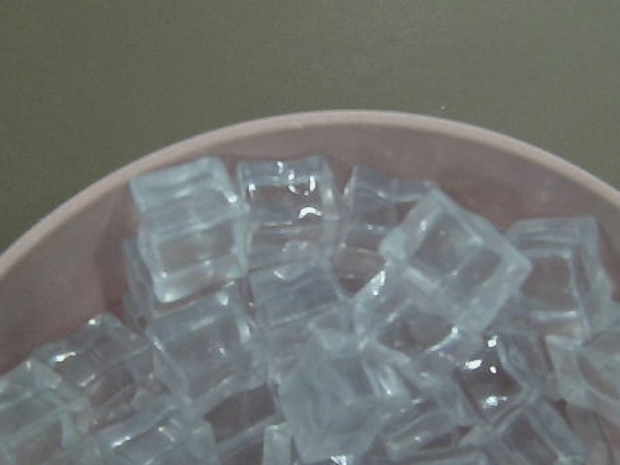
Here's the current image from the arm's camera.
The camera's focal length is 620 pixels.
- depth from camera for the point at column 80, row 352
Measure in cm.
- Somewhere near 16.4 cm.
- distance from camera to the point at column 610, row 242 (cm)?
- Somewhere near 15.3 cm.
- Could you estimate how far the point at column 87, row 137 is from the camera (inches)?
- Roughly 9.6 in from the viewpoint.
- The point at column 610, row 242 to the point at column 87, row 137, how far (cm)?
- Roughly 18.8 cm.
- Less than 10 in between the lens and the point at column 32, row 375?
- yes
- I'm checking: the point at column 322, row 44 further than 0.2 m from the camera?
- yes
